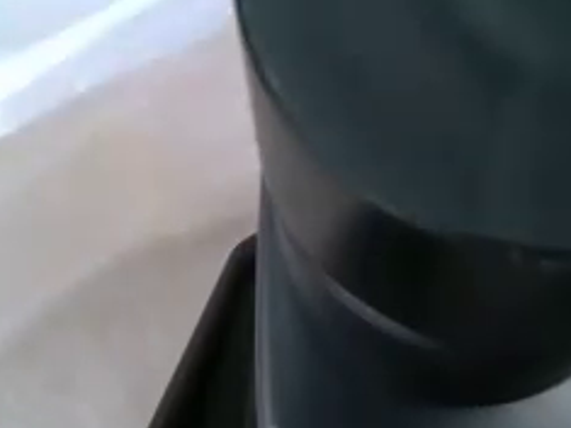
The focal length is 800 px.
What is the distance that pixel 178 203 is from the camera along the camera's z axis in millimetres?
235

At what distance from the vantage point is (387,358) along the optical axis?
0.06 meters

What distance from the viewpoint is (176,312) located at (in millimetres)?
230

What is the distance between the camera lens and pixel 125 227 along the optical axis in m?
0.23

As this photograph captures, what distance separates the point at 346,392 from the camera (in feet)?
0.22

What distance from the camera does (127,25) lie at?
0.13m

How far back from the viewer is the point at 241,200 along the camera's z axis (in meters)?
0.23

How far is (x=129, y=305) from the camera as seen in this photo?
0.753 feet
